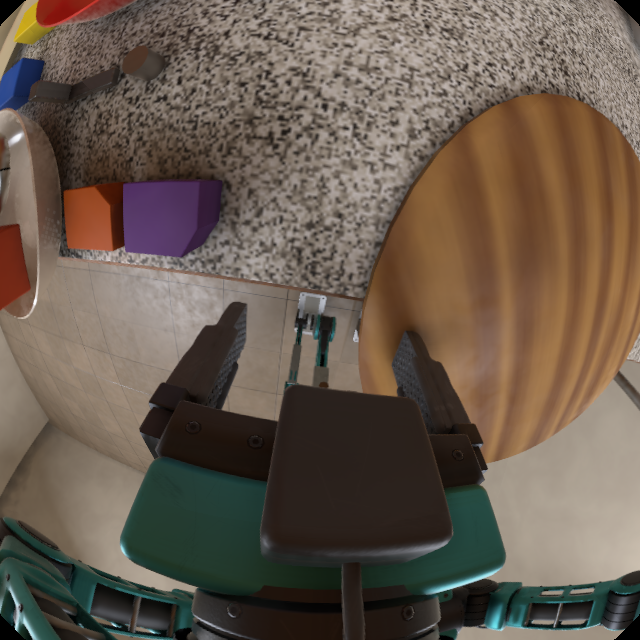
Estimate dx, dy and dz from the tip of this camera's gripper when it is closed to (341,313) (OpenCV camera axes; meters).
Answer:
(0.095, -0.039, 1.028)

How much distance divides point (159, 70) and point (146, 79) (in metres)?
0.010

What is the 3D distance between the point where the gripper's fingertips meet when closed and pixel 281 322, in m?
1.074

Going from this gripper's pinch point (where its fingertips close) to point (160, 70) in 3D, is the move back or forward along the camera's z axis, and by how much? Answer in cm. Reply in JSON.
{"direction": "back", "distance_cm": 7.3}

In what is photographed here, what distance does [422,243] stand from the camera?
129 mm

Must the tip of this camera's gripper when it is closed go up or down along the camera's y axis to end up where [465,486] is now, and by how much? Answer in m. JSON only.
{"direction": "down", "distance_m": 0.038}

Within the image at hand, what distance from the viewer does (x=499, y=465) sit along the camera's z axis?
1286mm

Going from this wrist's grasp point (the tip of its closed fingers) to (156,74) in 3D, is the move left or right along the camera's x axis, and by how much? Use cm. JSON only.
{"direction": "left", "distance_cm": 10.2}

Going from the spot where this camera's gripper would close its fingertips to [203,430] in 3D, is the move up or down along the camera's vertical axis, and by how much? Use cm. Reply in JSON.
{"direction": "down", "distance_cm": 2.0}

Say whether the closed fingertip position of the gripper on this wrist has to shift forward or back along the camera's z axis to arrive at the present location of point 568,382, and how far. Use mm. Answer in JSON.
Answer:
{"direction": "forward", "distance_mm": 19}

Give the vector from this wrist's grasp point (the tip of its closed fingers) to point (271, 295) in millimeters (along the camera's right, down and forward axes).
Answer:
(-218, -119, 991)

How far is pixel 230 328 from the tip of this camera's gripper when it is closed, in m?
0.058

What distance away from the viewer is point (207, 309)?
1191 mm

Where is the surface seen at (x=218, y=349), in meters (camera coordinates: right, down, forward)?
(-0.044, 0.013, 0.108)

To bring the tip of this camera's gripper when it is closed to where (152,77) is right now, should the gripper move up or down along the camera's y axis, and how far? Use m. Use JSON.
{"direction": "up", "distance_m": 0.158}

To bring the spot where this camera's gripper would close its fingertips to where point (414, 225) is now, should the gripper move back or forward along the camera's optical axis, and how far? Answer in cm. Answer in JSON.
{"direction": "back", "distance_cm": 3.3}

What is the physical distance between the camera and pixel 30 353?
148.2cm

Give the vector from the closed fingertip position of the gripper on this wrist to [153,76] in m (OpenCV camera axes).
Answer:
(-0.104, -0.159, -0.072)
